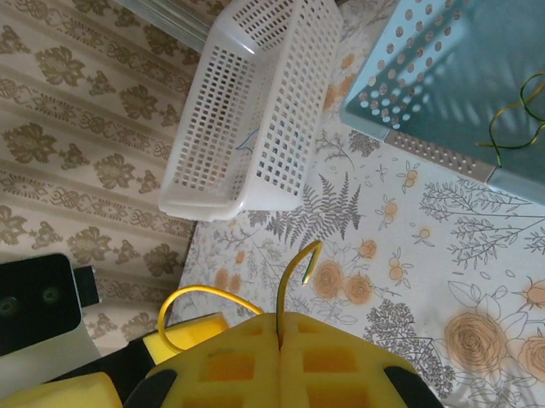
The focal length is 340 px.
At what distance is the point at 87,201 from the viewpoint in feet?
1.966

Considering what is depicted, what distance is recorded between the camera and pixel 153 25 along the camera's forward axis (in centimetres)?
64.9

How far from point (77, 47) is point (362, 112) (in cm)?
54.1

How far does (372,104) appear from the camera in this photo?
11.57 inches

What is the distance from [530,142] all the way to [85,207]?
0.634m

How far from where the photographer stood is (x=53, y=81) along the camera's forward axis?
1.837 ft

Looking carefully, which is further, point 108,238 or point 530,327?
point 108,238

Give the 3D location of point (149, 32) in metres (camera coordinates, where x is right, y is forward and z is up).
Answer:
(-0.238, 0.646, 0.334)

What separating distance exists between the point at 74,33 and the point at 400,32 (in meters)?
0.558

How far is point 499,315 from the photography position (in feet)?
0.737

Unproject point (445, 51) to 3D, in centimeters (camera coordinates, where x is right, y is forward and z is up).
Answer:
(16.0, 30.5, 14.1)

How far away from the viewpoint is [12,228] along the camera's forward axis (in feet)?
1.763

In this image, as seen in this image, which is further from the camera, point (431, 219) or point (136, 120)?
point (136, 120)

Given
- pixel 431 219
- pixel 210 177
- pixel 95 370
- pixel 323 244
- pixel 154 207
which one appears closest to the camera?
pixel 95 370

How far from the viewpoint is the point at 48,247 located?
0.566 meters

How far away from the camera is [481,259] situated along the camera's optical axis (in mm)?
243

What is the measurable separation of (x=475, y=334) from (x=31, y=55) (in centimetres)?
70.2

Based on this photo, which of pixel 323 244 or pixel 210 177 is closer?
pixel 323 244

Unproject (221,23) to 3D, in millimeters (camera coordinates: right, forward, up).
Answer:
(-85, 557, 302)

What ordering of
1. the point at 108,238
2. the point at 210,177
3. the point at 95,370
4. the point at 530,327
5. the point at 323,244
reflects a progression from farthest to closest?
the point at 108,238, the point at 210,177, the point at 323,244, the point at 530,327, the point at 95,370

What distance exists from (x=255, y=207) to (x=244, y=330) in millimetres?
283

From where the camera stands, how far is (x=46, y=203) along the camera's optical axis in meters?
0.563

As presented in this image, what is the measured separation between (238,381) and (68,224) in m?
0.629
